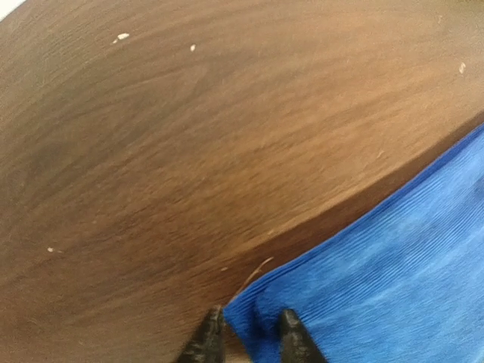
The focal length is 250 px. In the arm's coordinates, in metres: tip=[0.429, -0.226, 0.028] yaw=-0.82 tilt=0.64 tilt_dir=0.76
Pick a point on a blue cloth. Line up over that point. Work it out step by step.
Blue cloth: at (390, 291)
Where the gripper would land: (251, 312)
Offset right in the picture ≈ 0.069 m
Offset up in the picture ≈ 0.005 m
Picture right, in the arm's axes = (cos(yaw), sin(yaw)) = (cos(-0.82), sin(-0.82)) = (0.682, -0.731)
Picture up, in the arm's axes = (-sin(yaw), cos(yaw)) = (0.731, 0.682)
Move = offset right × picture right + offset up × picture up = 0.069 × (0.682, -0.731) + 0.005 × (0.731, 0.682) = (0.051, -0.047) m
Target = tip + move = (0.429, -0.226) + (0.051, -0.047) = (0.480, -0.273) m
Length of the move = √(0.051² + (-0.047)²) = 0.069 m
Lined up before moving (within 0.02 m)? 0.069 ≥ 0.02, so no
